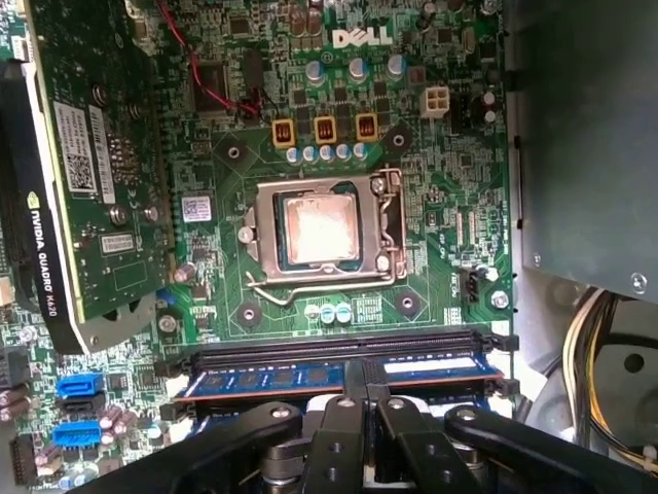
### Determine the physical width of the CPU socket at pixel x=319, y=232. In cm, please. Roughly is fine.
5

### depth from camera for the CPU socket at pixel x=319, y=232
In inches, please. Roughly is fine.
7

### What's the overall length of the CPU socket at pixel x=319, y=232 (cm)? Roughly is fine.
7

